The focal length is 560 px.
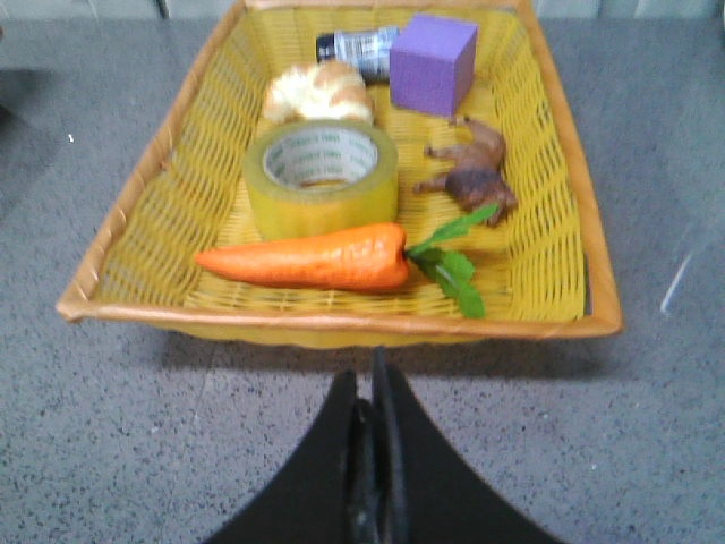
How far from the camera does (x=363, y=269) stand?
0.341 m

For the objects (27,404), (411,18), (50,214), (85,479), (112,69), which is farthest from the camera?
(112,69)

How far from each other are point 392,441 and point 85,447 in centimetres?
28.7

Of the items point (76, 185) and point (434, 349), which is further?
point (76, 185)

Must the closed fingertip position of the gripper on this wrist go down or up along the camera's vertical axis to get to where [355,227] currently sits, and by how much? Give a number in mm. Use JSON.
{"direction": "up", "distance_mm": 53}

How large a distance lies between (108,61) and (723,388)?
63.6cm

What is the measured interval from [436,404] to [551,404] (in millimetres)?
65

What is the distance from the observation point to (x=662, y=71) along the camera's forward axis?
1.889 ft

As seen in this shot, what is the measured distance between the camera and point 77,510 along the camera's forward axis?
0.947ft

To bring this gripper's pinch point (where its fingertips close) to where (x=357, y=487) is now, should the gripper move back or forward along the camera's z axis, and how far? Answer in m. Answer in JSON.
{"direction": "back", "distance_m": 0.035}

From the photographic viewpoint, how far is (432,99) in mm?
490

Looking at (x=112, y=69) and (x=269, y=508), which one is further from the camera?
(x=112, y=69)

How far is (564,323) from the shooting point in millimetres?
283

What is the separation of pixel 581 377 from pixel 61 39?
0.666 meters

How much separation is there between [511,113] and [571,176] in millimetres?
137

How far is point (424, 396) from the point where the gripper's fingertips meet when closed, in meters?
0.219

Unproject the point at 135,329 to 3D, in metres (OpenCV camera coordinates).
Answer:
(-0.146, 0.046, 0.365)

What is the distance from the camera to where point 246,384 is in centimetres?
33.5

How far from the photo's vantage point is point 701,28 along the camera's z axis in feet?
2.098

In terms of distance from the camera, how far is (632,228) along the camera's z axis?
1.369ft

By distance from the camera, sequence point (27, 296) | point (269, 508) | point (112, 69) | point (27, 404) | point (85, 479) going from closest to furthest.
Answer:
point (269, 508) → point (85, 479) → point (27, 404) → point (27, 296) → point (112, 69)

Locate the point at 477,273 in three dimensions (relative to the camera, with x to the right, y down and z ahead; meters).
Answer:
(0.080, 0.010, 0.377)

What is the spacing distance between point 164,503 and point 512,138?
357mm

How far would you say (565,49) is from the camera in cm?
61.3

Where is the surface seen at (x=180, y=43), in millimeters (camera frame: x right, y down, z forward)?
(-204, -246, 642)

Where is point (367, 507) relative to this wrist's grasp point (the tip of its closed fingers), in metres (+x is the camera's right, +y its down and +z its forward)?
(-0.002, 0.009, -0.024)
